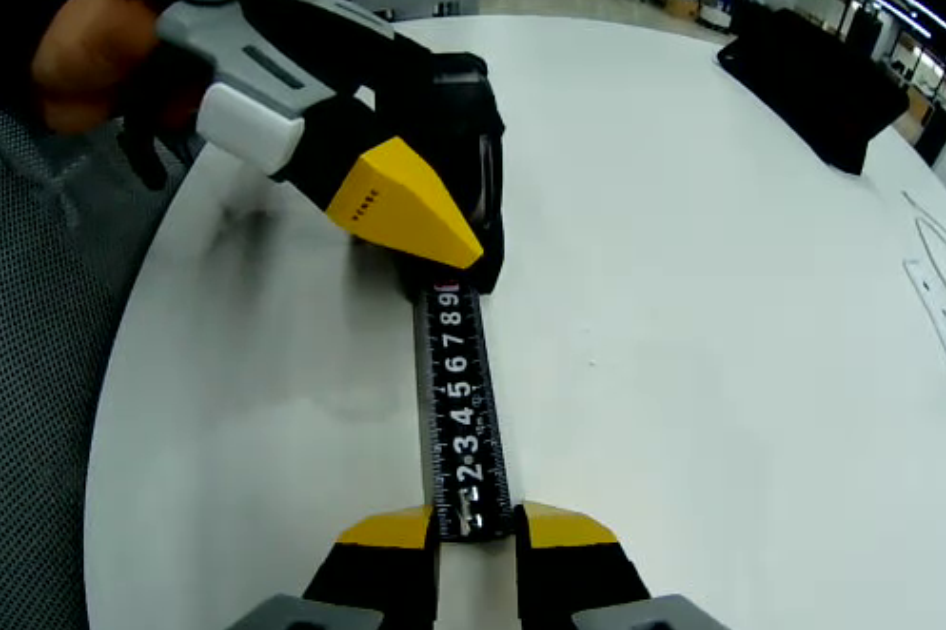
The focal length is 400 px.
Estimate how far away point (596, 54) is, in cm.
33.5
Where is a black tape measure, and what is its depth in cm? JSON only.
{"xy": [469, 482], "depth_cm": 11.6}
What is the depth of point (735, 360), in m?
0.150
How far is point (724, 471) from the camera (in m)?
0.125
